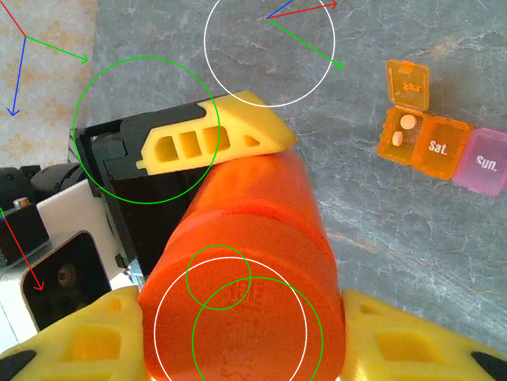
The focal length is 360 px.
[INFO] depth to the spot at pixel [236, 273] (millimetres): 73
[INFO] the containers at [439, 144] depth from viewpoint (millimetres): 242
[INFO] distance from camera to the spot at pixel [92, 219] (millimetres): 175
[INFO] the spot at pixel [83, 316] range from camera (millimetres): 74
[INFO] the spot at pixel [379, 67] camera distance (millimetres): 282
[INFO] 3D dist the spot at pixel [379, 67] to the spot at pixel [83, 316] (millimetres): 278
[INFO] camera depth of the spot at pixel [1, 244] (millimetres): 123
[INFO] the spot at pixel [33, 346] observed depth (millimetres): 65
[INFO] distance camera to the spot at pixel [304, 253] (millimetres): 79
